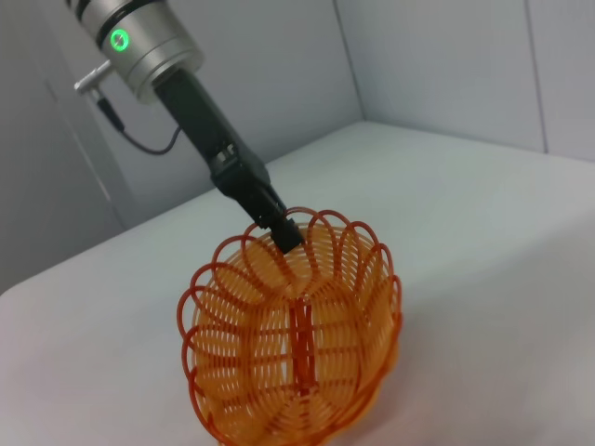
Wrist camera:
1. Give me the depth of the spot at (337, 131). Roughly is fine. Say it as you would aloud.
nine hundred sixty-two millimetres
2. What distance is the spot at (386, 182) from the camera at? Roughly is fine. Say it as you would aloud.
six hundred ninety-three millimetres
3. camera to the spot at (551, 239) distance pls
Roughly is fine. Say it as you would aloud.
four hundred seventy-three millimetres
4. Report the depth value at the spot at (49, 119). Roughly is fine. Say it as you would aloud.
one thousand one hundred fifty-three millimetres
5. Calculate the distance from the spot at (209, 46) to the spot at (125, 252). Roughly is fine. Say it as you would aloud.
three hundred twenty-seven millimetres
